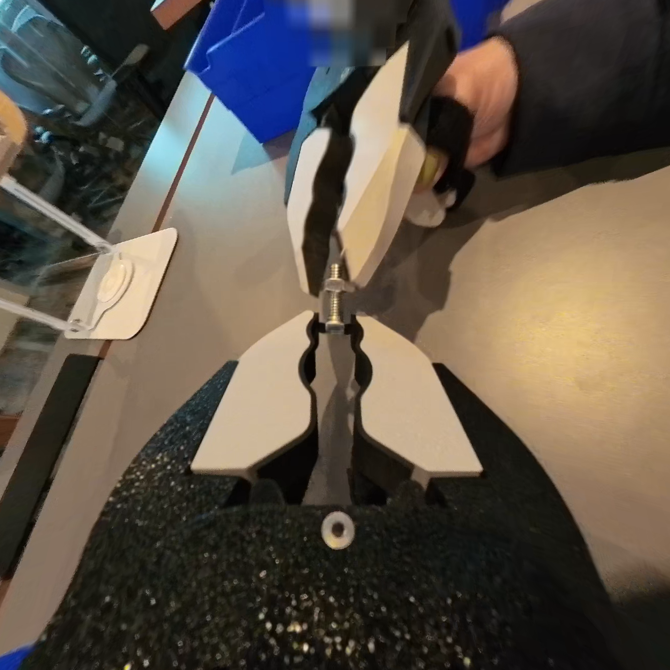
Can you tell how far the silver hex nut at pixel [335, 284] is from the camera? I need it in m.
0.116 m.
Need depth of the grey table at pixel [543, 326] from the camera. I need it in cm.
It's roughly 15.8 cm from the lens.
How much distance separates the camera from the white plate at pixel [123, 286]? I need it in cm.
Around 39.6 cm.
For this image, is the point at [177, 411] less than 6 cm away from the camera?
No.
